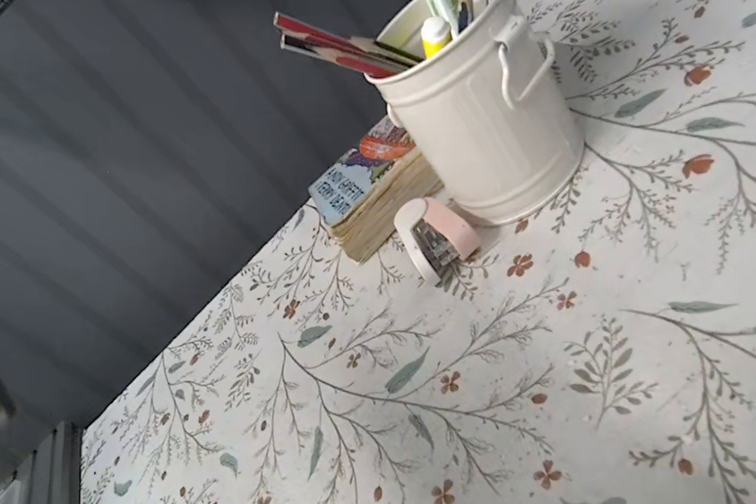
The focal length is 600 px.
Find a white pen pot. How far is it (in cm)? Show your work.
Pixel: (476, 104)
Edge pixels: (446, 46), (555, 193)
Apparent span = √((555 − 446)² + (193 − 46)²) = 183 px
Real span ≈ 11.0 cm
Distance from the camera = focal length × real span / apparent span = 600 × 11.0 / 183 = 36.1 cm
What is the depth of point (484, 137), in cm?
34.5
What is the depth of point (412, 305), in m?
0.400
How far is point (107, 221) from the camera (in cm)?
59.5
